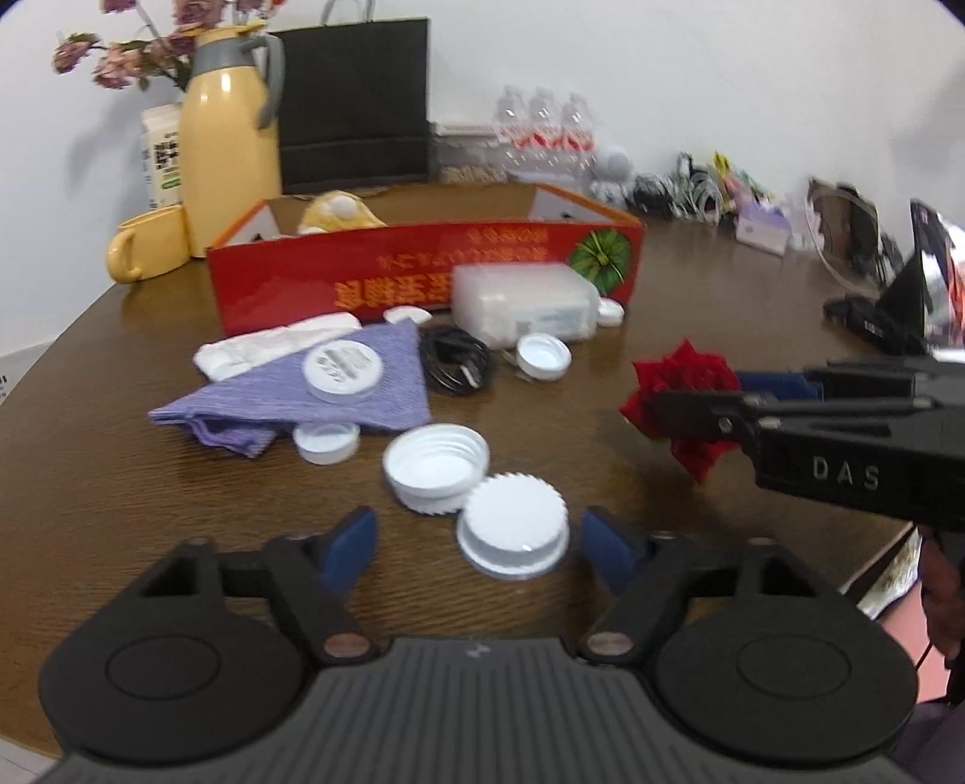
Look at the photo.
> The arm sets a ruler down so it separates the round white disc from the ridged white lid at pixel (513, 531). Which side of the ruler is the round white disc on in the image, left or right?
Left
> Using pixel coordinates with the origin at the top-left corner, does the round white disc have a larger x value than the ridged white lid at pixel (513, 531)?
No
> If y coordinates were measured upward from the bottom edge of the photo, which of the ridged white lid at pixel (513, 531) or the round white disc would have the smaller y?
The ridged white lid
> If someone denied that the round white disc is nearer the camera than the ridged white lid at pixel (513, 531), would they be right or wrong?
Right
